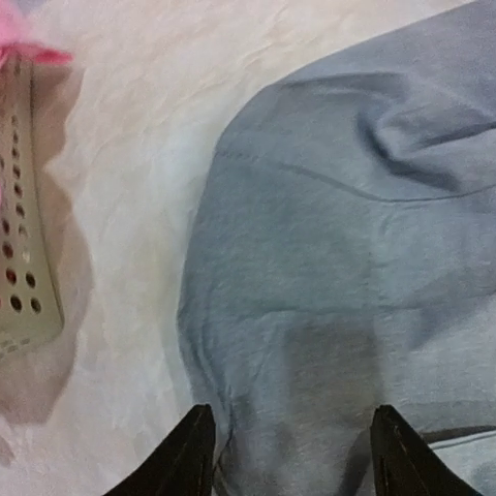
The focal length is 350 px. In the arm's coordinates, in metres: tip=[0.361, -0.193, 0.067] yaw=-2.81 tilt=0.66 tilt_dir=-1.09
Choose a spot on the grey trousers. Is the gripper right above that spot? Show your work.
Grey trousers: pixel (408, 242)
Where the gripper would land: (306, 391)
Error right in the picture ~ 0.044 m
Error up in the picture ~ 0.063 m
Picture right, in the arm's axes = (cos(yaw), sin(yaw)) = (cos(-2.81), sin(-2.81)) = (-0.946, -0.326)
Picture up, in the arm's axes = (-sin(yaw), cos(yaw)) = (0.326, -0.946)
Move = error right * picture right + error up * picture up = 0.044 * (-0.946, -0.326) + 0.063 * (0.326, -0.946) = (-0.021, -0.074) m
New position = tip + move = (0.361, -0.193) + (-0.021, -0.074) = (0.340, -0.267) m
Length of the move = sqrt((-0.021)**2 + (-0.074)**2) = 0.077 m
Lined up (within 0.02 m)? 0.077 >= 0.02, so no
